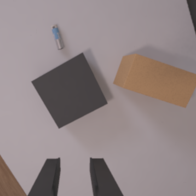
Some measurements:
**Alignment to the battery located at (57, 36), two components please: lateral and vertical.**
0.038 meters left and 0.126 meters up to line up with the battery located at (57, 36).

**What is the forward (approach-axis) distance from the jaw tips to the box located at (70, 91)?**
Approx. 0.295 meters.

**need to line up on the box located at (70, 91), how much each way**
Move 0.009 meters left and 0.012 meters up.

**How far away along the pointing direction is the battery located at (57, 36) from the gripper fingertips?**
0.330 meters from the fingertips.

